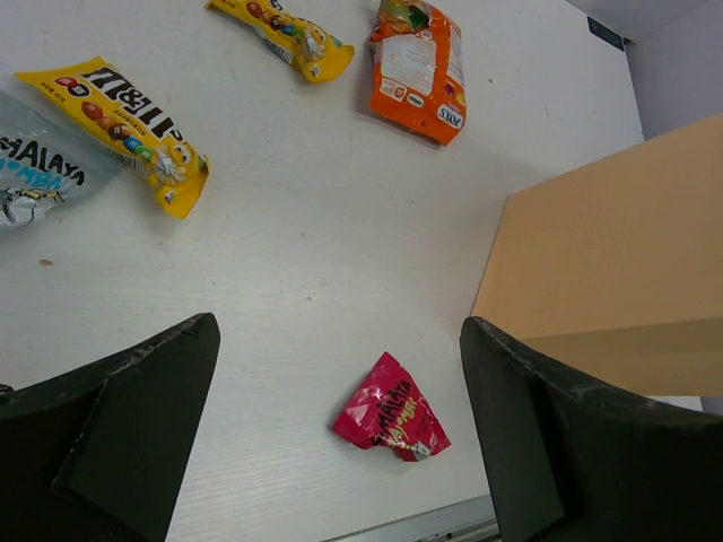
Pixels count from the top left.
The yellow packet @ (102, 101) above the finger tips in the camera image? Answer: Yep
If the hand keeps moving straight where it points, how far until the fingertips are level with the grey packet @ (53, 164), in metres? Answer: Approximately 0.16 metres
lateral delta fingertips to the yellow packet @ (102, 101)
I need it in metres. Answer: Left: 0.16 metres
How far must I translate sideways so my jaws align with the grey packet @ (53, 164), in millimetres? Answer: Left: 193 millimetres
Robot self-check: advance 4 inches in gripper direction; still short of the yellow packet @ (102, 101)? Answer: Yep
